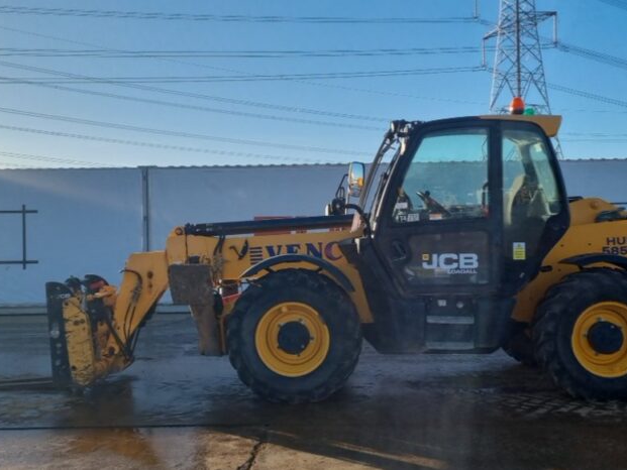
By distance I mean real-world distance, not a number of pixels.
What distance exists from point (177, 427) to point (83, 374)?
4.06 feet

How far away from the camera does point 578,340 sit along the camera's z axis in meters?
5.59

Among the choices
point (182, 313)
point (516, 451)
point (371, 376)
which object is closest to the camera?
point (516, 451)

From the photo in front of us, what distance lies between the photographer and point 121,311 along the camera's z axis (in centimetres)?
614

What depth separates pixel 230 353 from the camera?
5.64 metres

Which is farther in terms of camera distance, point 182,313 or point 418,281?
point 182,313

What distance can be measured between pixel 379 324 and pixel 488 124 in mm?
1982

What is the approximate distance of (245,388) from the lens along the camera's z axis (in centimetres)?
642

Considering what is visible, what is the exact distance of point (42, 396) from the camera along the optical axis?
6252 mm

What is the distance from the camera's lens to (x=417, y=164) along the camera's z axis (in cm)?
571

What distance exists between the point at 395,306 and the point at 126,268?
8.22 ft

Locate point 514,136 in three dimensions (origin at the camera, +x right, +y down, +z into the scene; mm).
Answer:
(1757, -861, 5780)

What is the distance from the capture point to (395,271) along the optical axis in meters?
5.70

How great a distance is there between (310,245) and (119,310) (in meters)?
1.85

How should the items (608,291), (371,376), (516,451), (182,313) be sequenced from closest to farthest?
(516,451)
(608,291)
(371,376)
(182,313)

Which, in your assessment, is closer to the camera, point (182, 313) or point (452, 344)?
point (452, 344)

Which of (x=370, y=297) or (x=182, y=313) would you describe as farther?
(x=182, y=313)

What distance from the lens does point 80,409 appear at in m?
5.79

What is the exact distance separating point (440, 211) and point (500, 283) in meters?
0.81

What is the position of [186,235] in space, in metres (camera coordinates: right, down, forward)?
(-1.20, 0.00, 6.28)

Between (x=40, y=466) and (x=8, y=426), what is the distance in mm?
1106

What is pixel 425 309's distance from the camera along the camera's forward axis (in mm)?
5752

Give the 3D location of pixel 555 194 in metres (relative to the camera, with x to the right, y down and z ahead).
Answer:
(2.15, -0.36, 5.87)
